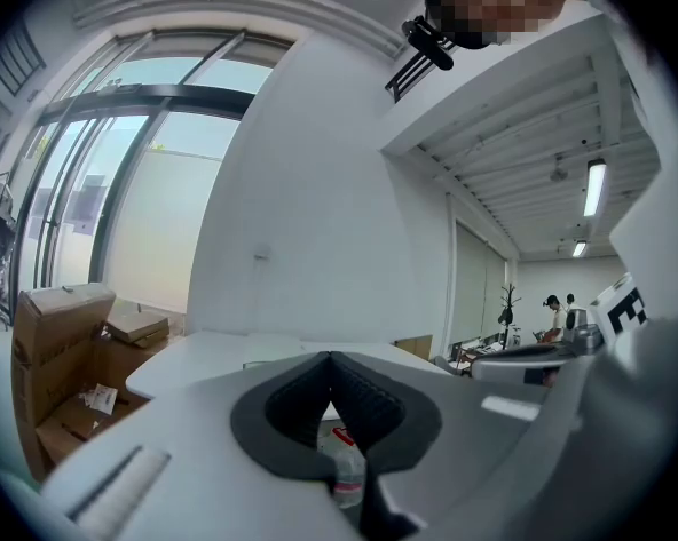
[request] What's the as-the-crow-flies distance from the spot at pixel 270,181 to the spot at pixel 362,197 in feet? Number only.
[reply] 2.3
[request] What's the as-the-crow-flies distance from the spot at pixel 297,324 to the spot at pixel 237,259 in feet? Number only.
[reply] 1.7
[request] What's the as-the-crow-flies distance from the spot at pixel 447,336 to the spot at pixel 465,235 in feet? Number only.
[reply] 6.0
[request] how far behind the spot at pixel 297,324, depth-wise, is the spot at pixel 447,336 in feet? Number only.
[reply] 2.5
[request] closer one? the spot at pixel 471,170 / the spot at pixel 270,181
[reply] spot at pixel 270,181
